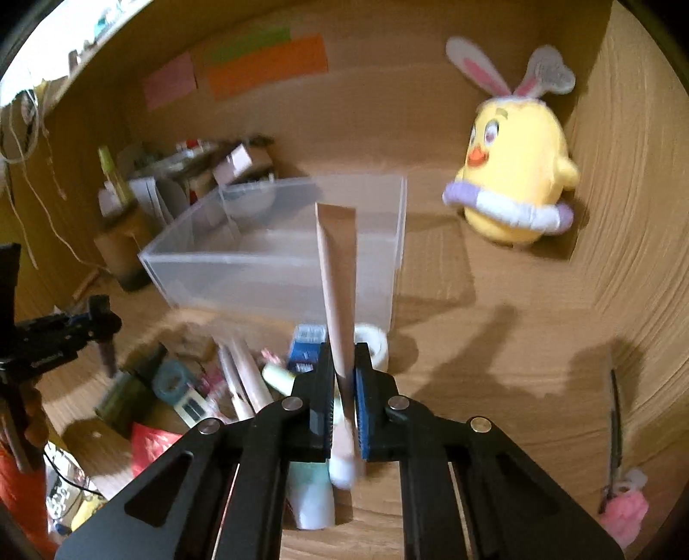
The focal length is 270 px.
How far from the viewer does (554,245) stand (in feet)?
0.870

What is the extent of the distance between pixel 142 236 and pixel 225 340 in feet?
0.613

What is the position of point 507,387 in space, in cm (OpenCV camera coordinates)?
(12.3, 7.4, 15.7)

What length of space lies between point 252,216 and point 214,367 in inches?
8.84

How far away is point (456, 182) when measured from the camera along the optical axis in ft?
0.841

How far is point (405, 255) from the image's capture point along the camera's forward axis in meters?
0.289

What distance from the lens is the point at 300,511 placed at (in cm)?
10.9

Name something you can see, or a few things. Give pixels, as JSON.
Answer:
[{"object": "pink tube", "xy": [337, 275]}]

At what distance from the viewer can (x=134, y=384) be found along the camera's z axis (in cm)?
16.2

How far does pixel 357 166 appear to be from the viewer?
1.272 feet

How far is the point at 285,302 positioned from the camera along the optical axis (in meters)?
0.218

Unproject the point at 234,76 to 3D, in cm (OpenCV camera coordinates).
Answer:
(-17.2, -34.2, 30.7)

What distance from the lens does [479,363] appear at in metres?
0.178

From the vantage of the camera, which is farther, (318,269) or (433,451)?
(318,269)

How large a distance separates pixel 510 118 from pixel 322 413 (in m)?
0.298

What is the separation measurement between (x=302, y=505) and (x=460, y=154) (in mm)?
439

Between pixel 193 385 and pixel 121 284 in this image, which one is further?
pixel 121 284
